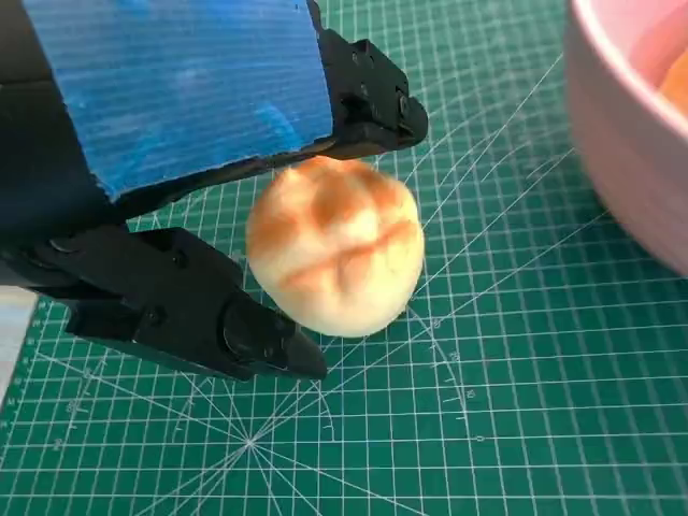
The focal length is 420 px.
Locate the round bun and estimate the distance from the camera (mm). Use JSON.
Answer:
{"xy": [334, 245], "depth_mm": 140}

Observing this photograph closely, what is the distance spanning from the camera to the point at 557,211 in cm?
19.8

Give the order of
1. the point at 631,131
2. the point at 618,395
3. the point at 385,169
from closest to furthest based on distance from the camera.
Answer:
the point at 631,131
the point at 618,395
the point at 385,169

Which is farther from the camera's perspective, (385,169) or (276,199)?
(385,169)

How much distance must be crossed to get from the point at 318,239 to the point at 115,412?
0.13 metres

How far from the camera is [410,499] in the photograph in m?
0.16

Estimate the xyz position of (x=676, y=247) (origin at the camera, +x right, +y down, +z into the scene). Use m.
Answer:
(0.102, -0.004, 0.128)

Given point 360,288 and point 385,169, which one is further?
point 385,169

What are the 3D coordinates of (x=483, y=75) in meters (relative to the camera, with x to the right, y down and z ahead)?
(0.081, -0.107, 0.242)

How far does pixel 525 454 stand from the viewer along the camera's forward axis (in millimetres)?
156

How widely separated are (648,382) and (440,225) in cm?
10.5

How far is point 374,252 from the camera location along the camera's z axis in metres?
0.14

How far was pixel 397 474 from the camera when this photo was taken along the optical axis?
160 millimetres

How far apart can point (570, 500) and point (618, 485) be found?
0.02m

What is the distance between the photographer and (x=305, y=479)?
0.17 metres

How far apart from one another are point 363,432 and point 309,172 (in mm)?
104

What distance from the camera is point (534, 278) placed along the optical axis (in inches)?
7.28

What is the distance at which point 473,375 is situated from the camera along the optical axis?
172 millimetres
